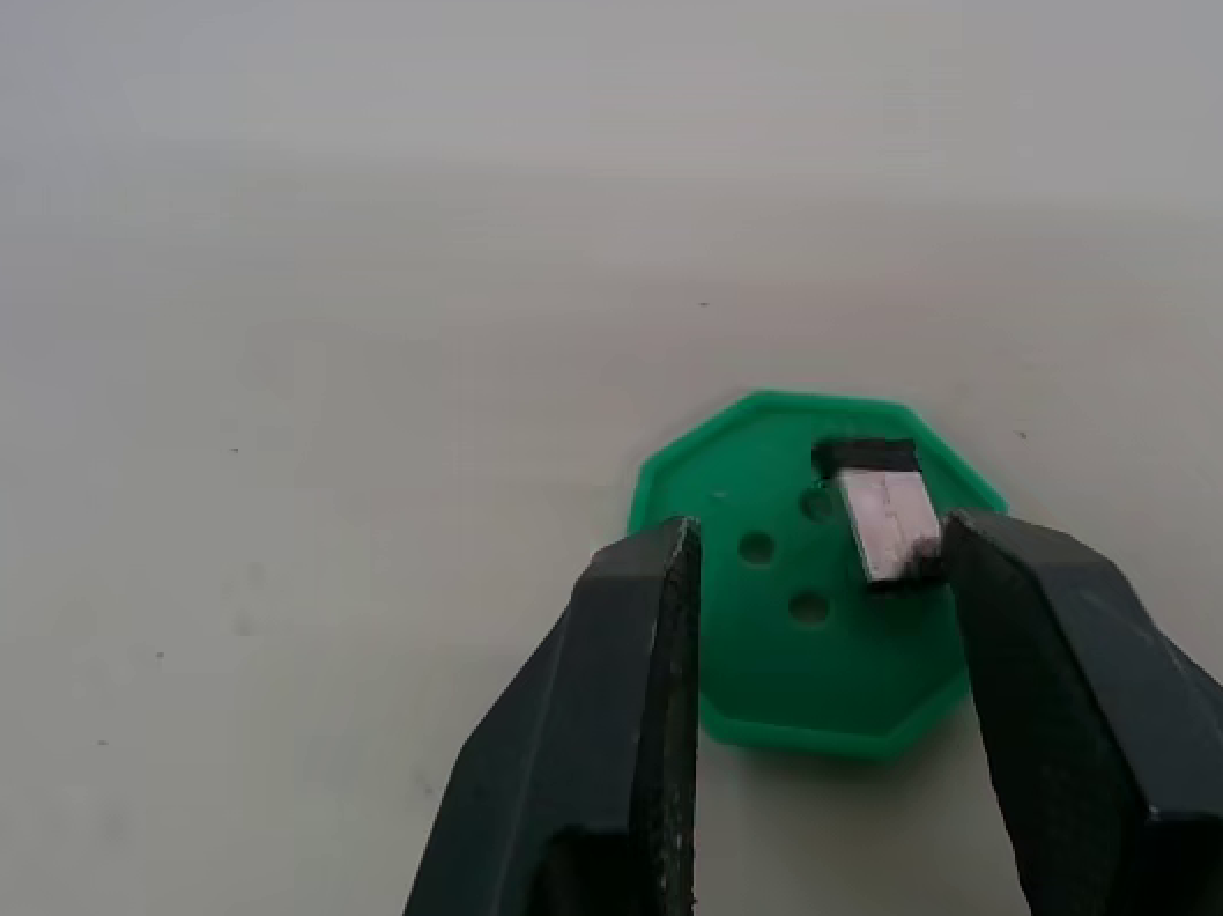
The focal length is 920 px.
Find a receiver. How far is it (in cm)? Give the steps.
Position in the image: (888, 528)
Endpoints: (850, 520), (929, 493)
Size in the image = sqrt((929 - 850)^2 + (520 - 493)^2) = 83 px
Real size: about 1.0 cm
Depth = focal length * real size / size in the image = 920 * 1.0 / 83 = 11.1 cm
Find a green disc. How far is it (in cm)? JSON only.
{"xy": [808, 593], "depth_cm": 10.7}
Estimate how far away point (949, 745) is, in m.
0.10
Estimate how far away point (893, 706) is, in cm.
9.8
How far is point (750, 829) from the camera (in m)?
0.09
